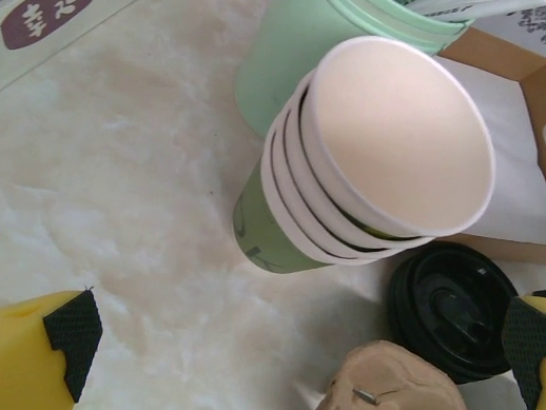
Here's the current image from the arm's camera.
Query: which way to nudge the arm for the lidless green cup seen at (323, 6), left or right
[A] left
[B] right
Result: [B]
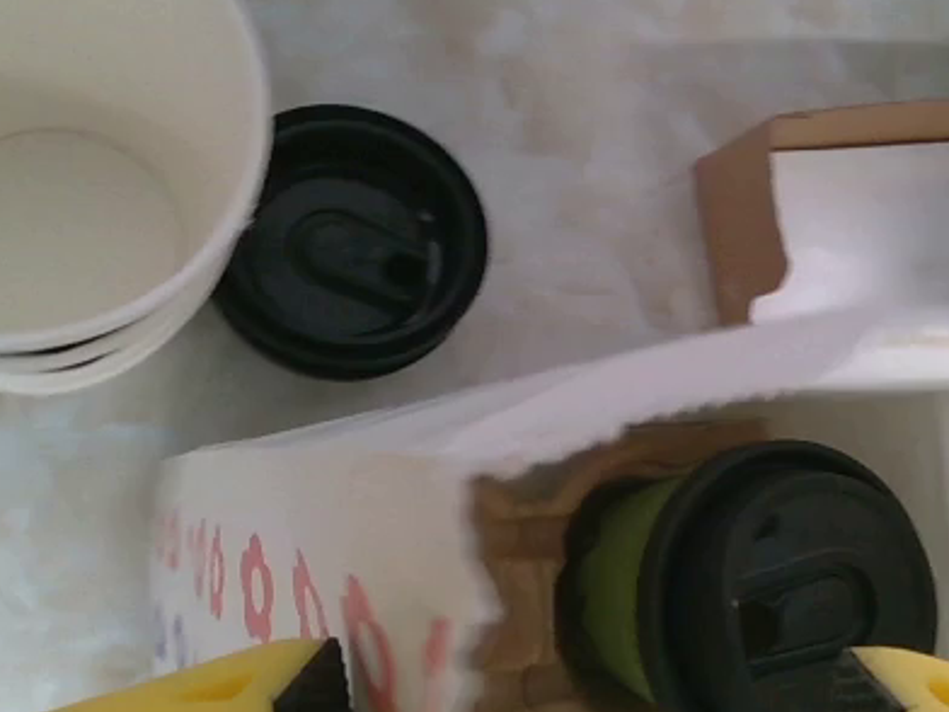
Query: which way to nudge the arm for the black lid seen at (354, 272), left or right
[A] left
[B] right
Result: [A]
